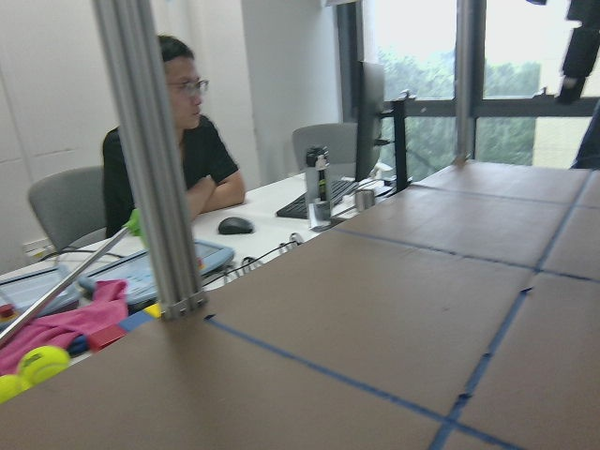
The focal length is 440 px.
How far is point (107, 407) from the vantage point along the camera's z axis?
459 millimetres

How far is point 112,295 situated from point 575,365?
78.4cm

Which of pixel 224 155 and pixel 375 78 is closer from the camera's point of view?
pixel 375 78

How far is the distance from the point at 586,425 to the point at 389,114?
1.100 m

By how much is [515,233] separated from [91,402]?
0.773 metres

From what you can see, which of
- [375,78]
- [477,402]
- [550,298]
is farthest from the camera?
[375,78]

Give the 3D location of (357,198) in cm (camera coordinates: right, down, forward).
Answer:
(15.1, -7.7, 115.0)

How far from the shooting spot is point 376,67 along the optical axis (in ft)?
4.062

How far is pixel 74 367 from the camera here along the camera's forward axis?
52.8 cm

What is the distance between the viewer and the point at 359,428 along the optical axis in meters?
0.411

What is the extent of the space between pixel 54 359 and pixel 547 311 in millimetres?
680

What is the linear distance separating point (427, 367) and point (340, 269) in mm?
278

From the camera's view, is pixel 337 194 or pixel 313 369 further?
pixel 337 194

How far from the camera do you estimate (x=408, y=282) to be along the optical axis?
0.686 metres

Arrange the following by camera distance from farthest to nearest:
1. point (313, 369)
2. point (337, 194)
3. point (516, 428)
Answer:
point (337, 194) > point (313, 369) > point (516, 428)

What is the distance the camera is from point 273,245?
3.762ft

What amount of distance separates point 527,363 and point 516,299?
0.149 meters

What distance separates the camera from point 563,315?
569 millimetres

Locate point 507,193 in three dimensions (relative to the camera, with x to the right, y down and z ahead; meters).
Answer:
(0.532, -0.087, 1.120)

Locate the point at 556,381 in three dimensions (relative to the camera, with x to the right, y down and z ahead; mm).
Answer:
(268, 161, 455)

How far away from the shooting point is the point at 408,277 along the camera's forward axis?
70.3 cm

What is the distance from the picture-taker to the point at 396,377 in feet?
1.565

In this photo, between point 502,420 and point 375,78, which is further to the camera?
point 375,78
